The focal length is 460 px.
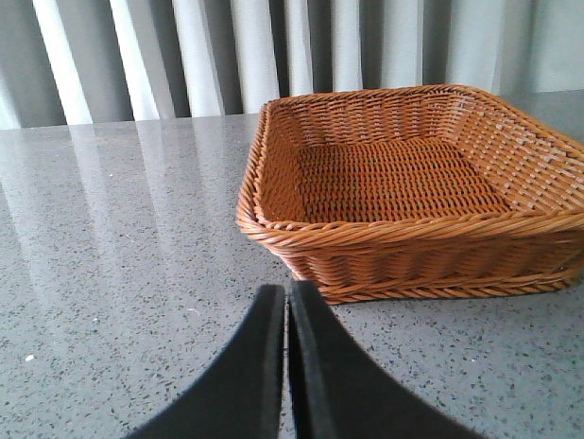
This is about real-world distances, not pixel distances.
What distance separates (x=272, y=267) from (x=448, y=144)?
0.275 meters

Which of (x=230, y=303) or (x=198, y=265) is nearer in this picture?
(x=230, y=303)

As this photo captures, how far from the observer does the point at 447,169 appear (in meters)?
0.452

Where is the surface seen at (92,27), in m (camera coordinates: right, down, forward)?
(-0.311, -0.298, 0.715)

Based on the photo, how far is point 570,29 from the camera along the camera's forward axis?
70.1 cm

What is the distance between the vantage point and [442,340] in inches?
10.43

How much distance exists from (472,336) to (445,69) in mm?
600

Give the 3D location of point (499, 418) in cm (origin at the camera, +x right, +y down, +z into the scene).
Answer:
(9.5, 9.1, 21.9)

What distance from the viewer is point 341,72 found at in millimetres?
737

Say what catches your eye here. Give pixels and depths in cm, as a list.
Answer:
- brown wicker basket (418, 246): 25.2 cm

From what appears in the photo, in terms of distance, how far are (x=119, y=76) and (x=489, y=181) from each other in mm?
614

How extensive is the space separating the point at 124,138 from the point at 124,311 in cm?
42.9

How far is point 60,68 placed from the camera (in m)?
0.726

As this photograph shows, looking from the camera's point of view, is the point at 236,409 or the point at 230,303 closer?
the point at 236,409

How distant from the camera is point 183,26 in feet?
2.290

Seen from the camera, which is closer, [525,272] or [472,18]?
[525,272]

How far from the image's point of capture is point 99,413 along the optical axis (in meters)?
0.240

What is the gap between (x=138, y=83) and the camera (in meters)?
0.734
